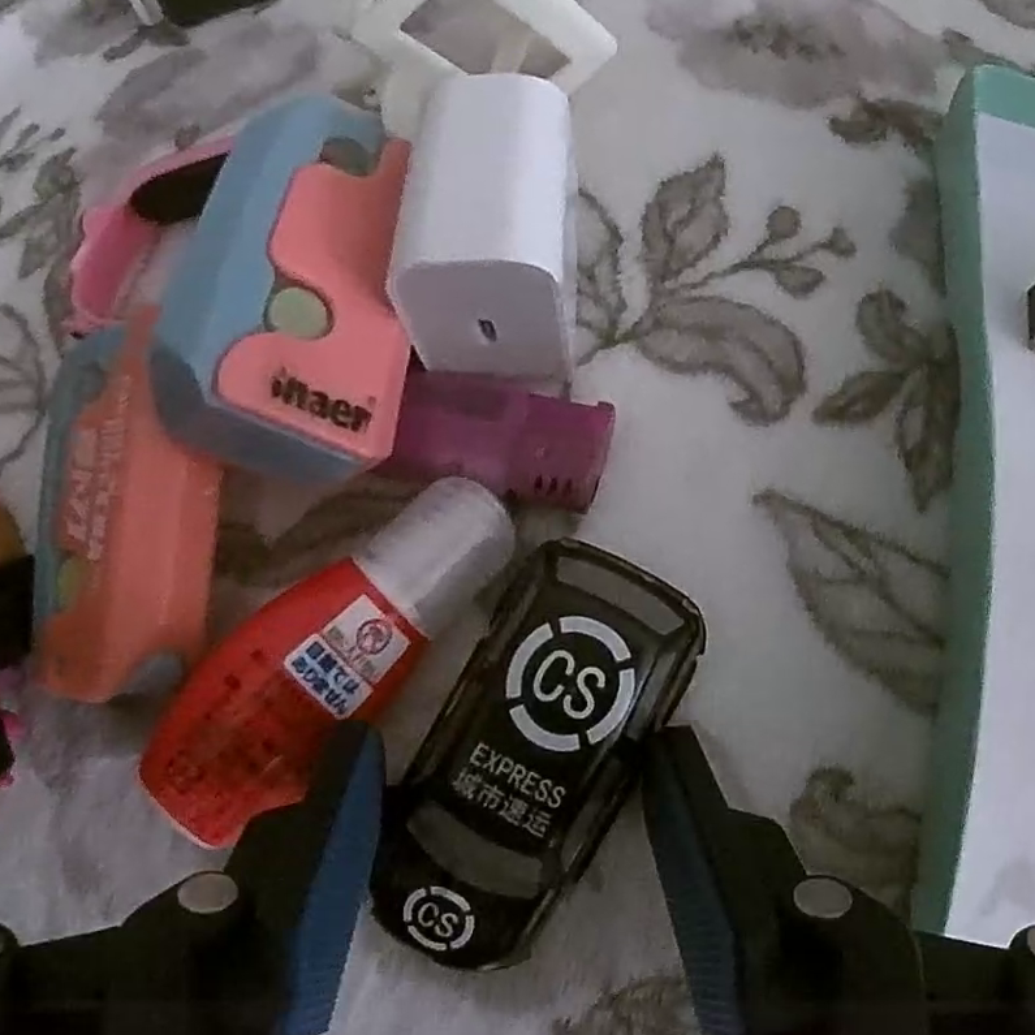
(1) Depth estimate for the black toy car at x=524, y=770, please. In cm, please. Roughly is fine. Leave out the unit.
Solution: 10
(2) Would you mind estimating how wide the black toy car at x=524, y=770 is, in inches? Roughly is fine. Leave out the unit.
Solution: 1
